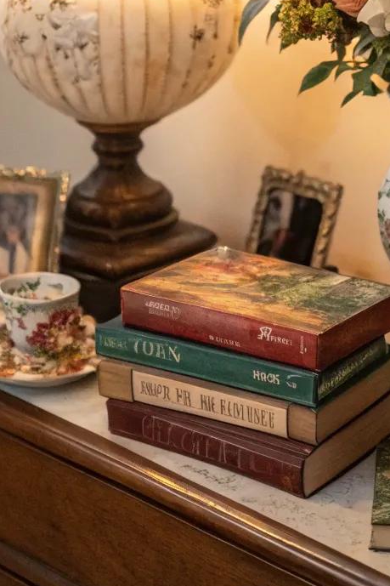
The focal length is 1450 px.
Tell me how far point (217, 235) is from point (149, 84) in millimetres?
405

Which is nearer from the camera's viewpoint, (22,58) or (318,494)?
(318,494)

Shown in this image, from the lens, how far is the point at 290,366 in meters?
1.22

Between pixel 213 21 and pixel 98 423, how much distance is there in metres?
0.47

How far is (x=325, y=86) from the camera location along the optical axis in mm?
1761

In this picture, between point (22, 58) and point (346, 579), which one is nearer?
point (346, 579)

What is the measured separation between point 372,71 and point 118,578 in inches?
20.6

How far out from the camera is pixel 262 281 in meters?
1.35

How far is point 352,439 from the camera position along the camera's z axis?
49.6 inches

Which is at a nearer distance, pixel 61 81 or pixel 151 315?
pixel 151 315

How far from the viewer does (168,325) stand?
1.29 m

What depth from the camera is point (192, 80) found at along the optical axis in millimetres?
1593

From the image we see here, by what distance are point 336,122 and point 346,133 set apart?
0.07 ft

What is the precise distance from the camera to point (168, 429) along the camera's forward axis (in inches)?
51.4

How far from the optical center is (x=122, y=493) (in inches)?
52.1

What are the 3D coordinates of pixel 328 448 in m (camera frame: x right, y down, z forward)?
(0.11, 0.13, 1.23)

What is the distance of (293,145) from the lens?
184cm

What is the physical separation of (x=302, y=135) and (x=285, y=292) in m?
0.54

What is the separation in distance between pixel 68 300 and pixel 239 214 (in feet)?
1.72

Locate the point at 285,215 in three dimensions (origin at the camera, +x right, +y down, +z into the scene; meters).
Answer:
(0.11, -0.09, 1.70)

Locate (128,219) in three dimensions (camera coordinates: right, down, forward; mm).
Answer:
(-75, -84, 1660)
